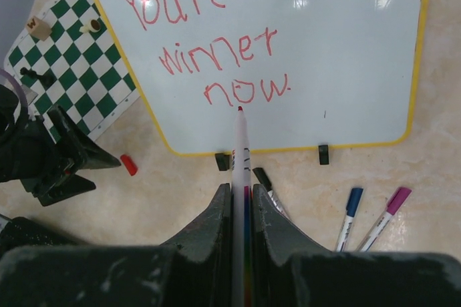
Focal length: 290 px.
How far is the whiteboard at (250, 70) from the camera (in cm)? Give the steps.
Physical span ≈ 34.7 cm
Opposite edges: (130, 70), (416, 70)
Span in pixels = 416 - 130 = 286 px
Distance = focal length · physical span / span in pixels = 290 · 34.7 / 286 = 35.2 cm
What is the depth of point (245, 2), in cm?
30.0
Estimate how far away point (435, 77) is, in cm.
39.9
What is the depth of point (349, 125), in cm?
37.1
